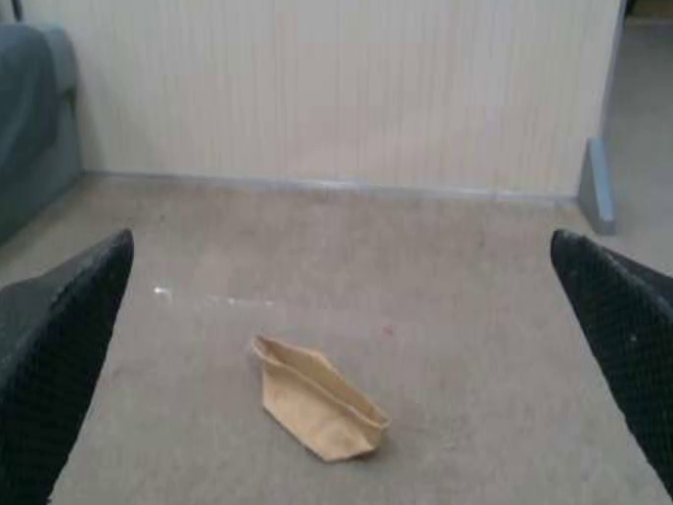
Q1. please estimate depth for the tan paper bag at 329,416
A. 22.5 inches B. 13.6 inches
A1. A

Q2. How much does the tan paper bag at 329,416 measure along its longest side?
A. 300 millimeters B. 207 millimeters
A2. B

